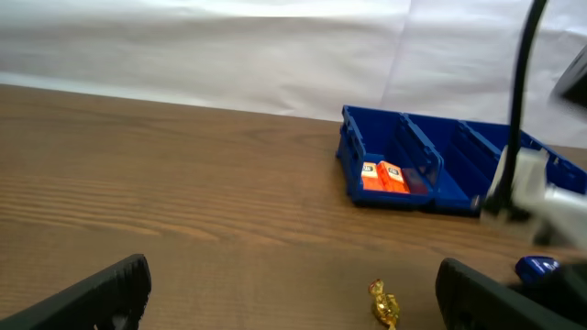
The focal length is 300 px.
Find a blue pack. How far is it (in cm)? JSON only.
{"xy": [537, 267], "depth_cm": 30.5}
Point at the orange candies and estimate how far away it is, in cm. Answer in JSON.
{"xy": [385, 176], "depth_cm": 40.9}
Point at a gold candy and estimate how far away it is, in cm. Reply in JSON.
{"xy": [383, 302], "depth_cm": 26.7}
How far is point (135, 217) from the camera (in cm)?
32.5
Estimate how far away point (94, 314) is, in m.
0.070
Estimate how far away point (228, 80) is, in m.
0.574
